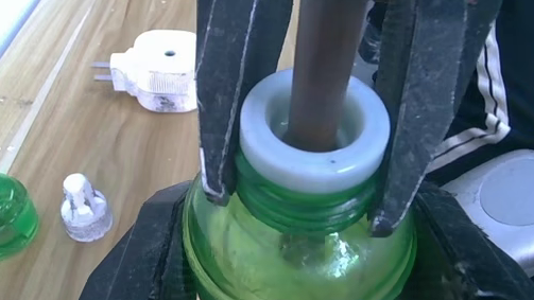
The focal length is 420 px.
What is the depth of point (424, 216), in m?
0.07
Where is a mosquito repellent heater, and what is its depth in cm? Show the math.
Location: (159, 70)
Edges: (145, 33), (146, 107)
Span in the image = √((146 − 145)² + (107 − 33)²) = 74 px
True span ≈ 5.8 cm
Distance = focal length × true span ÷ span in the image = 420 × 5.8 ÷ 74 = 32.9 cm
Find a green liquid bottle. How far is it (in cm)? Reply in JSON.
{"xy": [299, 260], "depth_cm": 6.5}
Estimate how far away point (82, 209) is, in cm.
23.2
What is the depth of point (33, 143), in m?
0.29
